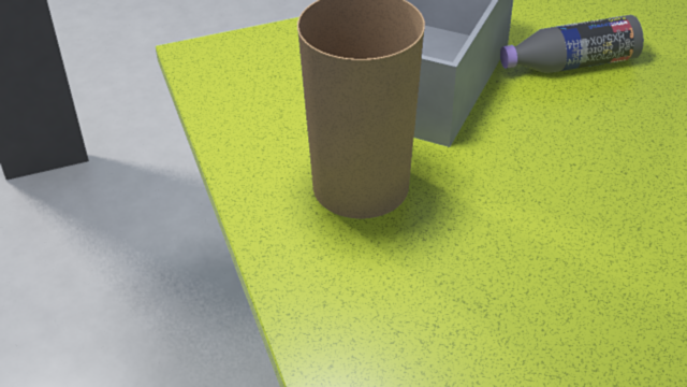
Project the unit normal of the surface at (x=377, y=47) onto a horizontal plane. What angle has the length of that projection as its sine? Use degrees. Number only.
88
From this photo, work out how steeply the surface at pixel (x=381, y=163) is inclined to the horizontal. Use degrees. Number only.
88
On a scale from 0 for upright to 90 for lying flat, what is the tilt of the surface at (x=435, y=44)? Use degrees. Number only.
90
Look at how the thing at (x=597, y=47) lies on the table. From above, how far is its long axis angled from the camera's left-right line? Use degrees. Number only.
14
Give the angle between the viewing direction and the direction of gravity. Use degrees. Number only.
48
